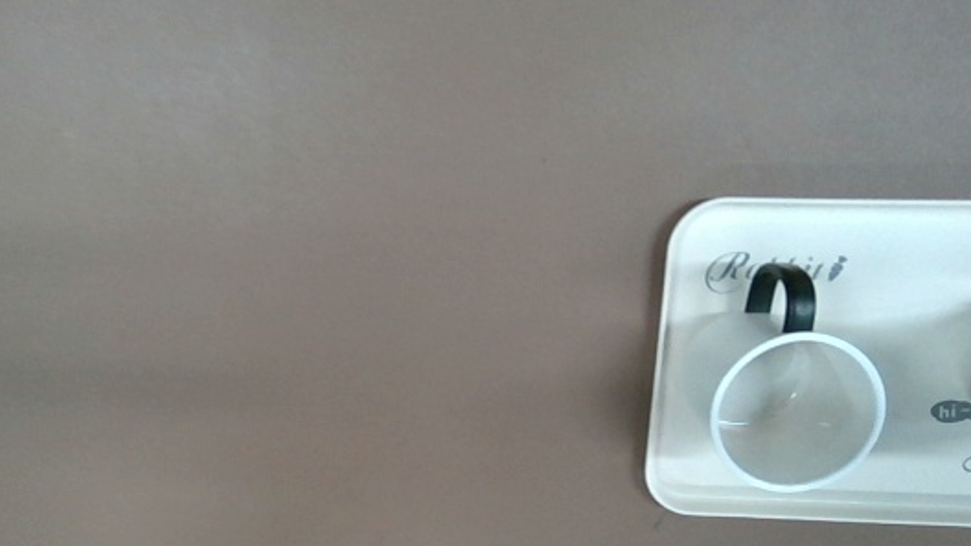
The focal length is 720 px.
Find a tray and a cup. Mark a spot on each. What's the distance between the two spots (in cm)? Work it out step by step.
Tray: pixel (896, 265), depth ≈ 45.5 cm
Cup: pixel (789, 401), depth ≈ 48.2 cm
Offset across the image ≈ 10.5 cm
Depth offset = 48.2 − 45.5 = 2.7 cm
Straight-line distance = √(offset across the image² + depth offset²) = √(10.5² + 2.7²) = 10.8 cm
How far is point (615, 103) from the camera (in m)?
0.446
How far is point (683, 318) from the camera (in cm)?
47.5
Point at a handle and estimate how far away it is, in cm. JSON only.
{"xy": [797, 284], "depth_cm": 39.7}
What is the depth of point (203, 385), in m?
0.522
